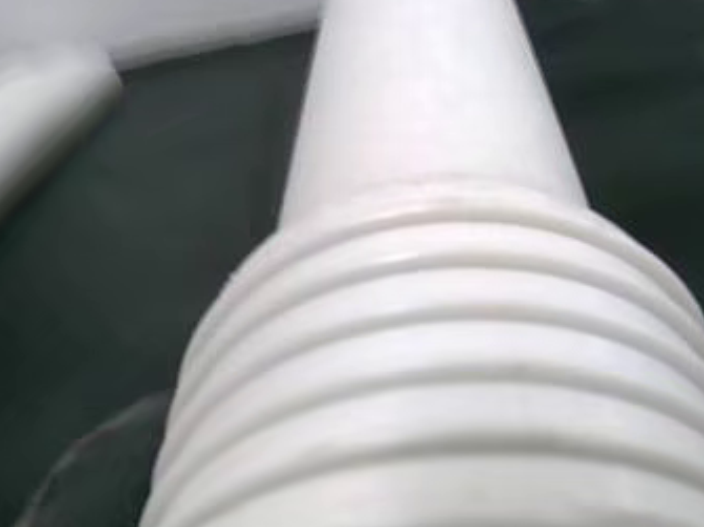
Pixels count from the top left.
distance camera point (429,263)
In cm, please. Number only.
5.9
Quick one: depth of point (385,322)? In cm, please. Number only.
5.6
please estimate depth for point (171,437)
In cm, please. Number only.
6.2
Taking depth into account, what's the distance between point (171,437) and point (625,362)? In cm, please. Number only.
3.3
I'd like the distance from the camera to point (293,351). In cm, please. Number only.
5.8
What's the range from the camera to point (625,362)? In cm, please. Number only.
5.6
